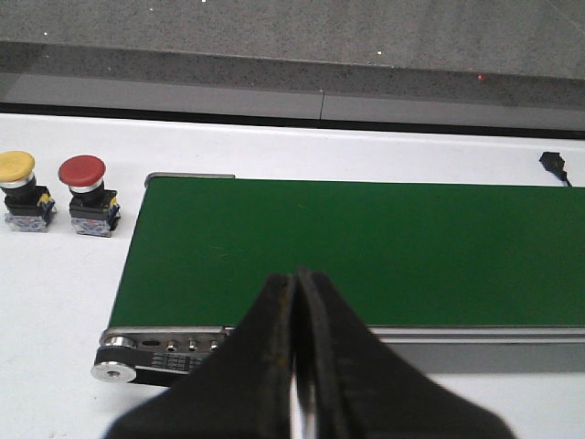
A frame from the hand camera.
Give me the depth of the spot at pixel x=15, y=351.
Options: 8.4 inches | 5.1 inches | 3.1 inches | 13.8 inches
13.8 inches
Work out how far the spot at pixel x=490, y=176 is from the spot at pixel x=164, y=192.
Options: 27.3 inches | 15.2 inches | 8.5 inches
15.2 inches
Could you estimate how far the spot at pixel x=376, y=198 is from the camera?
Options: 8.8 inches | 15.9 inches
15.9 inches
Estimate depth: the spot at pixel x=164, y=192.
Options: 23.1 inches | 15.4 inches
15.4 inches
